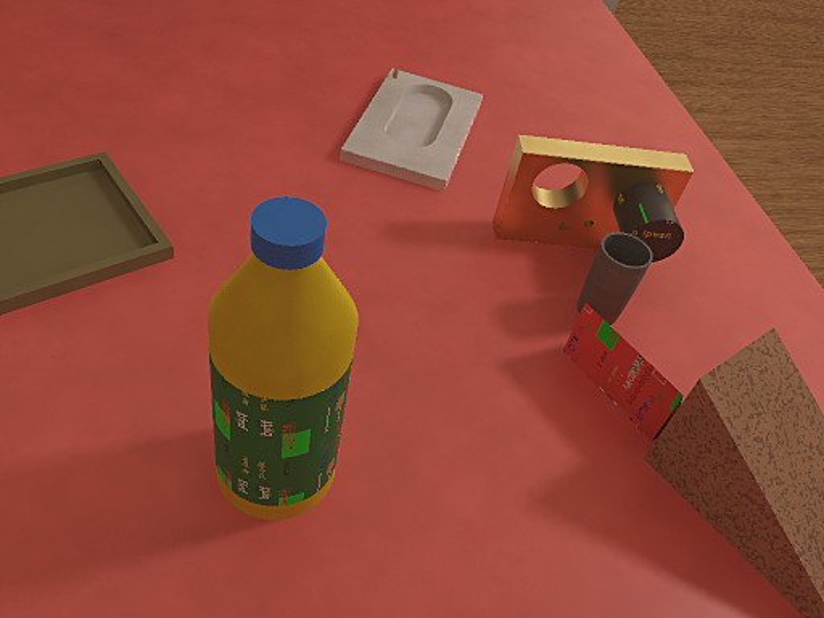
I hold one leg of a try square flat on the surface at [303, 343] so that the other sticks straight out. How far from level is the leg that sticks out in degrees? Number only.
29
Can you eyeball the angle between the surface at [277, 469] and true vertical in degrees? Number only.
0
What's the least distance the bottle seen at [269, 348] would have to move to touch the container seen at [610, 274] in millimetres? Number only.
218
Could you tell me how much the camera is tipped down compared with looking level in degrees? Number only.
46
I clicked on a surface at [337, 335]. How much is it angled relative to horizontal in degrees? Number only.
61
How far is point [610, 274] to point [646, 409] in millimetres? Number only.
96
